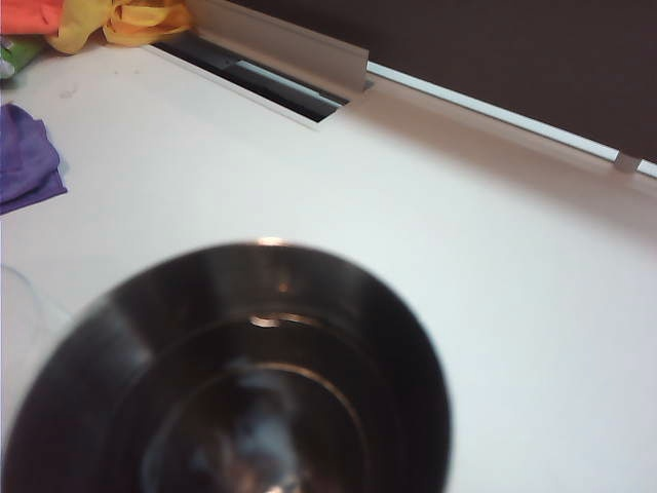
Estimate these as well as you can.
How far from the surface at (524,129) is the surface at (514,451), in centimetres? Tell me briefly. Answer: That's roughly 38.7 centimeters.
Which object lies further away from the lens, the surface at (137,180) or the surface at (423,287)? Tell me briefly. Answer: the surface at (137,180)
How far would I have to move to get from the surface at (137,180) to the surface at (423,287) in a straight line, in centimetres? Tell me briefly. Answer: roughly 32.8 centimeters
how far away is the surface at (504,414) from the surface at (37,193)
In centimetres, please. Tell me briefly. Answer: It's about 48.8 centimeters.
How far off is the surface at (504,414) from whoever took this picture, in centimetres? Tell me briefly. Answer: Somewhere near 32.7 centimeters.
